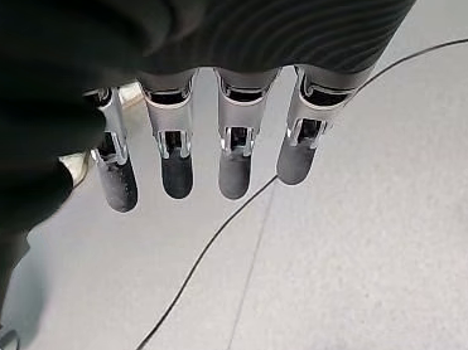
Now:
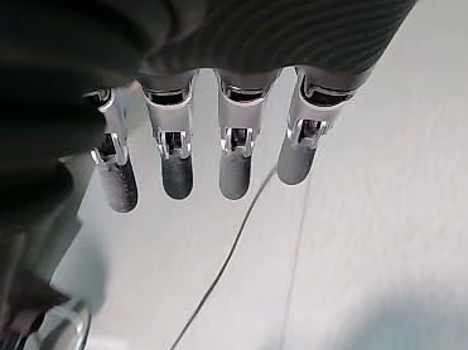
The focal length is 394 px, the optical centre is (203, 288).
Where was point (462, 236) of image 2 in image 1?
[396, 311]
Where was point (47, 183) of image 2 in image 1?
on the gripper
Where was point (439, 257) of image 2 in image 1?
[373, 330]
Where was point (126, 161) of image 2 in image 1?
on the gripper
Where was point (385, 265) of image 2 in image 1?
[322, 331]
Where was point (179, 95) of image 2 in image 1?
on the gripper
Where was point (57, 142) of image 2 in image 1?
on the gripper
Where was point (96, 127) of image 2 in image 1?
on the gripper
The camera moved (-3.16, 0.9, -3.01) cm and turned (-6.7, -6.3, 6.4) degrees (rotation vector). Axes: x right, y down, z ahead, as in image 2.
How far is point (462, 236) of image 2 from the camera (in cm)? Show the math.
In image 1: (396, 311)
Lens distortion: small
Without the rotation = (396, 311) rotated by (6.7, 6.3, -6.4) degrees = (453, 239)
Parallax in x = 453 - 462 = -9 px, too small to triangulate
Depth by eye ≈ 51.8 cm
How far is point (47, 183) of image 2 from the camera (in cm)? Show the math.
In image 1: it moves with the camera, so can't triangulate
Depth by eye ≈ 6.1 cm
